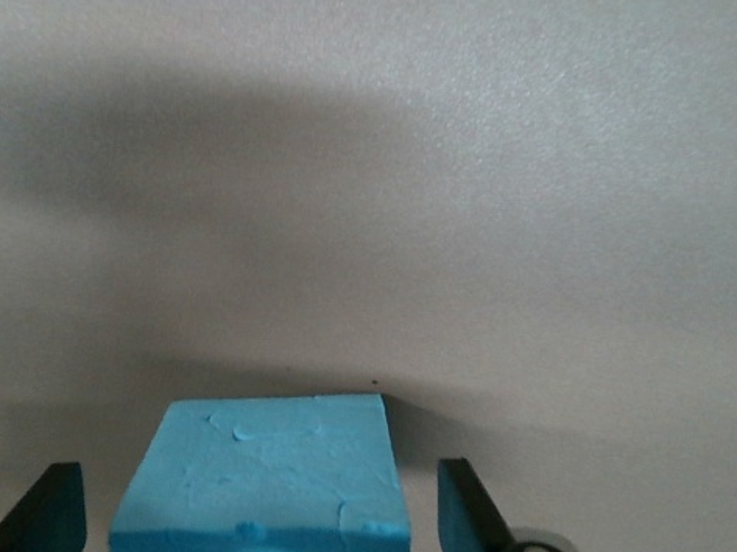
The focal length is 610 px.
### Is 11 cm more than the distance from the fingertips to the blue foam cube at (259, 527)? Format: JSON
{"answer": true}

